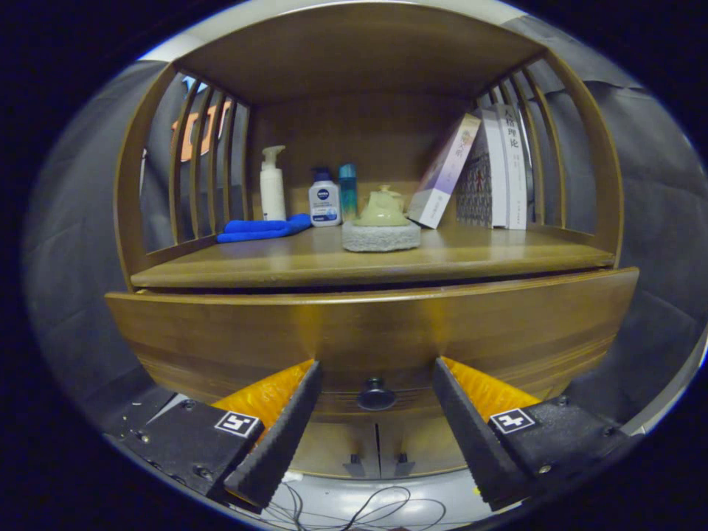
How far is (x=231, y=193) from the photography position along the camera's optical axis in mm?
405

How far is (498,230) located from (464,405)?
12.43 inches

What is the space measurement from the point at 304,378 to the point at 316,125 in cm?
53.2

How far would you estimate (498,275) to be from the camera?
5.75 inches

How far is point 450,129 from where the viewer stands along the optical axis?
1.119ft

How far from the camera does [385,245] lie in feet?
0.643

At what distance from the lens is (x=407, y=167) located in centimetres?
45.4

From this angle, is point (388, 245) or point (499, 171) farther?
point (499, 171)

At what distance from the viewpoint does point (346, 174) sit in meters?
0.429

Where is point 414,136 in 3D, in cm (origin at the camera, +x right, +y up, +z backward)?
(12.3, 32.3, -42.8)

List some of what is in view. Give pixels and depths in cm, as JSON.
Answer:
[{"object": "folded blue cloth", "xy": [263, 228], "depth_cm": 36.0}, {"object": "small dark round knob", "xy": [376, 395], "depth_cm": 13.0}, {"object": "countertop", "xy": [311, 262], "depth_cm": 18.3}, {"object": "white pump bottle", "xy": [272, 184], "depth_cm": 40.6}, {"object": "pale teapot", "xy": [383, 208], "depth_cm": 20.6}, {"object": "small blue-capped bottle", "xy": [324, 198], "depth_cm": 44.9}]

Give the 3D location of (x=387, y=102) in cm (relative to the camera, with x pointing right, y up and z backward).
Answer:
(6.2, 42.0, -40.2)

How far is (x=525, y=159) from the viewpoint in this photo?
27.7 centimetres

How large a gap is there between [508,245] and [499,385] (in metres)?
0.166

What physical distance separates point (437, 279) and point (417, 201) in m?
0.287

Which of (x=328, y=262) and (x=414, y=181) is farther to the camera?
(x=414, y=181)

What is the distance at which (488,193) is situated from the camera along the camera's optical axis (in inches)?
12.49

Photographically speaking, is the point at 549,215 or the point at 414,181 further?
the point at 414,181
